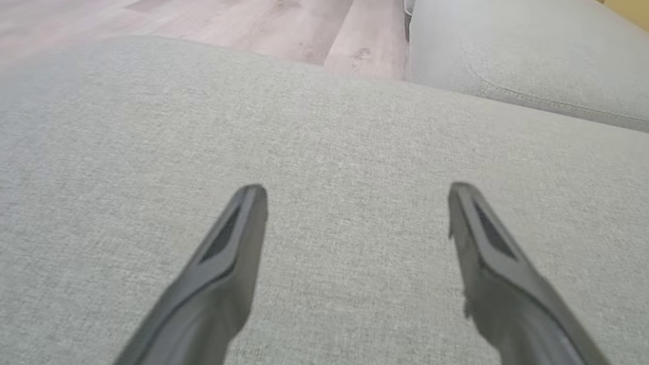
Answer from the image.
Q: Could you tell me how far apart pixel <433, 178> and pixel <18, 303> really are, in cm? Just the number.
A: 23.5
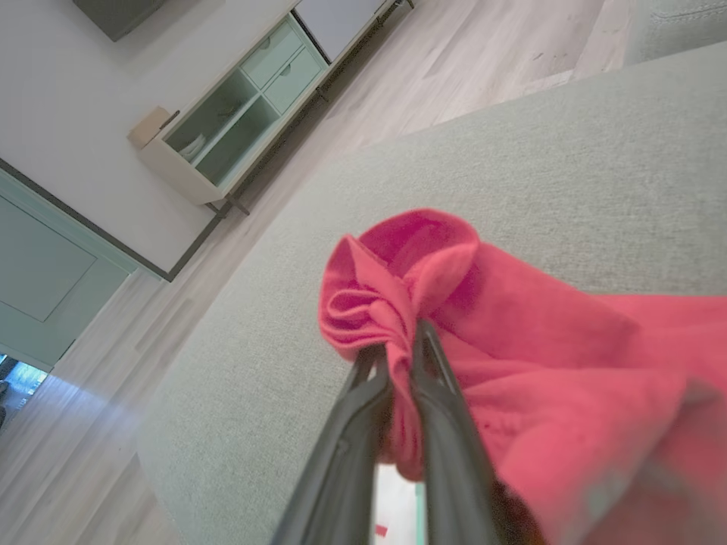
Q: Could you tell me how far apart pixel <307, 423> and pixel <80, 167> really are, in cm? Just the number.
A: 209.5
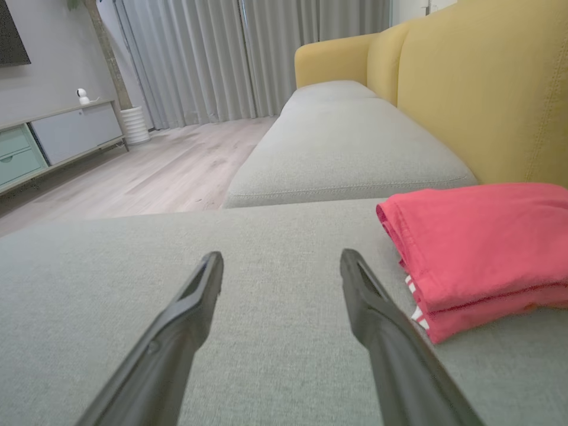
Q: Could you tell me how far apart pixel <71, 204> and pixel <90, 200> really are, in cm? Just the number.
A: 12.0
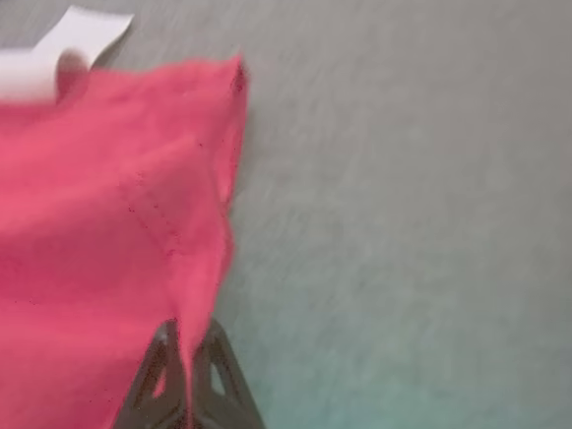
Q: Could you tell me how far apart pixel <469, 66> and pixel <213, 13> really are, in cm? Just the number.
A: 8.6
